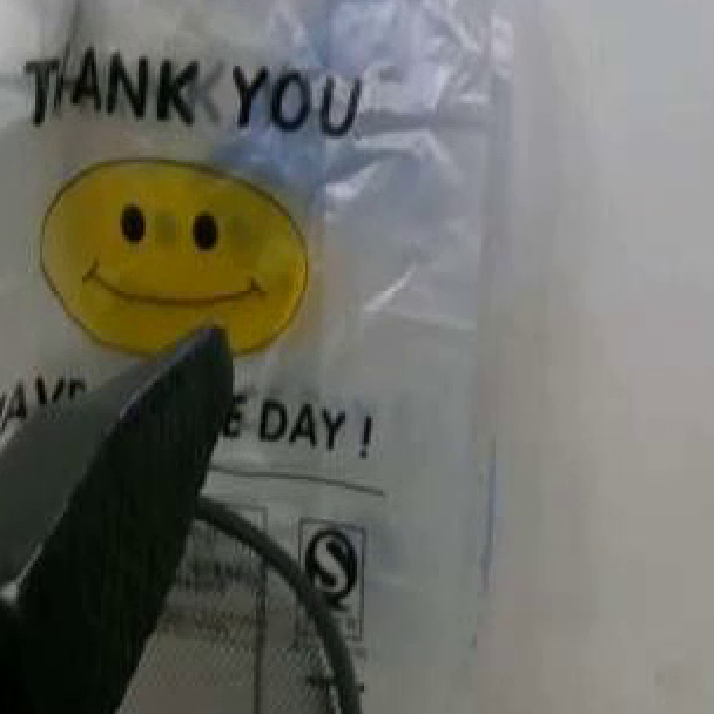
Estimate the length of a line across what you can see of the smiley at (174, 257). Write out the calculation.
Real size ≈ 15.0 cm
Edge pixels: (41, 257), (306, 257)
Size in pixels = 306 − 41 = 265 px
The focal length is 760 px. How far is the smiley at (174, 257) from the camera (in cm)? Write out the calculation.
Distance from the camera = focal length × real size ÷ size in pixels = 760 × 15.0 ÷ 265 = 43.0 cm
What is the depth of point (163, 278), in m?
0.427
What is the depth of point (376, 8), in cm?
41.5
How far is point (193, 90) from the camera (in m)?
0.406
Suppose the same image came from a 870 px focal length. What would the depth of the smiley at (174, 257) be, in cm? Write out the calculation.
Distance from the camera = focal length × real size ÷ size in pixels = 870 × 15.0 ÷ 265 = 49.2 cm
